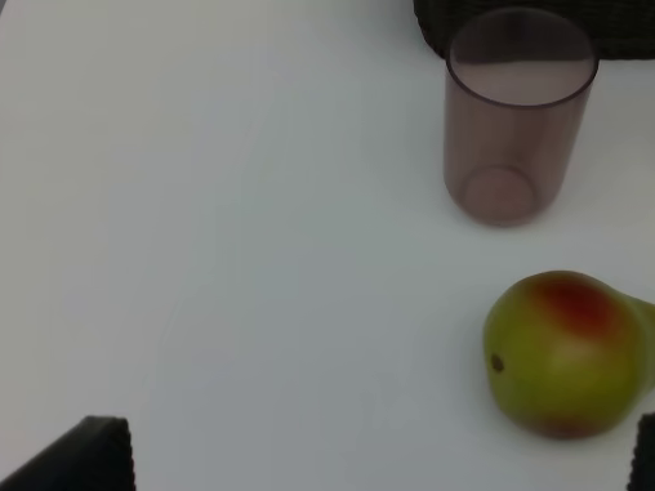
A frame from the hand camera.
(1) Would panning the wrist camera slightly left bring the pear nearer the image centre?
Solution: No.
(2) A scanner reads this picture one horizontal line at a time, beginning with the top line. Which of the pear or the cup does it reach first?
Solution: The cup.
(3) Where, left or right, would the pear be in a left-right mirrored copy of the picture?
Solution: Left.
